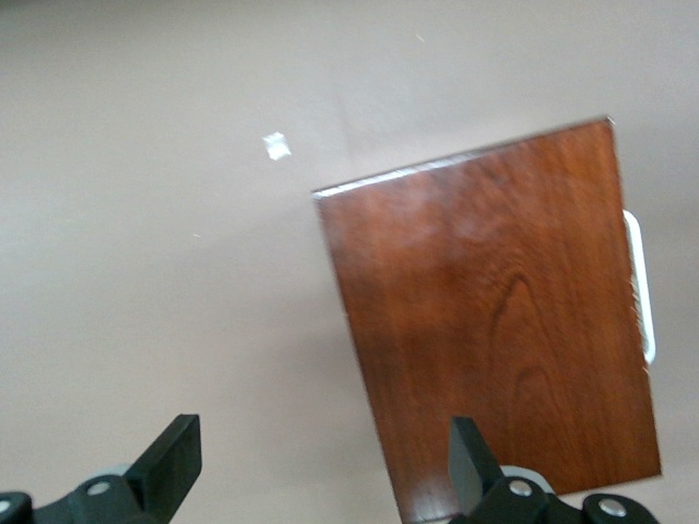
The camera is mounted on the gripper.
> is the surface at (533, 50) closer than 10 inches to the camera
no
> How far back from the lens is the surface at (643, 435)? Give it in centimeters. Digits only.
39.2
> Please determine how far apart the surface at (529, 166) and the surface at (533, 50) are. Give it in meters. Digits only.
0.269
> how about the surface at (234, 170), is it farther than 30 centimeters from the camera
yes
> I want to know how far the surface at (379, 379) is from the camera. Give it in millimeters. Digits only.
392
